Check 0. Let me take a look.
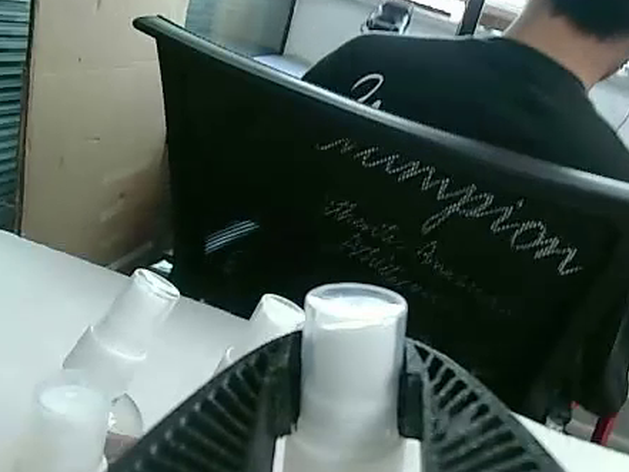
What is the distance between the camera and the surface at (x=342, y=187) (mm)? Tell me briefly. I'd estimate 588 mm.
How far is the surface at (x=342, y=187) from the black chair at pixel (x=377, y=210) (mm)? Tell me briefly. Close to 38 mm.
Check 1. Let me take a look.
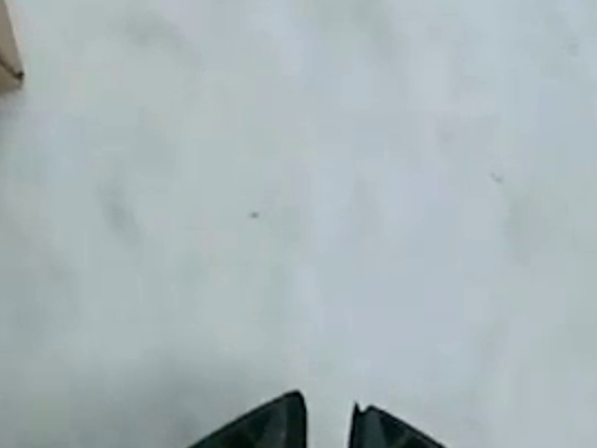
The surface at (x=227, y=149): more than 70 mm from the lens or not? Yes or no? Yes
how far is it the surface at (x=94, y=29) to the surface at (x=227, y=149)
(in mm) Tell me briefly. ~32 mm
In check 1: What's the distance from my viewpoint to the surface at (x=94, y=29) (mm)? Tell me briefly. Estimated at 181 mm.
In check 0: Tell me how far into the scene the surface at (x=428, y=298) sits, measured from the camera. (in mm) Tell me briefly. About 637 mm.
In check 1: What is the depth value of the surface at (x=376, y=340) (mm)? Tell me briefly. About 162 mm from the camera.
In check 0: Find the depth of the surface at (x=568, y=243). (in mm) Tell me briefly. Approximately 543 mm.
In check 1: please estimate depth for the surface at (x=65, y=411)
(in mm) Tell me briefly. Estimated at 165 mm.
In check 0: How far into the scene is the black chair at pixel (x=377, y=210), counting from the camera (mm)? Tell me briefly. Its depth is about 590 mm.
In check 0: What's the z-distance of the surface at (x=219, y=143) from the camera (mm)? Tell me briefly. Roughly 618 mm.
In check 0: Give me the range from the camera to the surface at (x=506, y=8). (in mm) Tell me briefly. Estimated at 1870 mm.
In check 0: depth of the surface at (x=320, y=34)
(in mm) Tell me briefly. Estimated at 2061 mm.
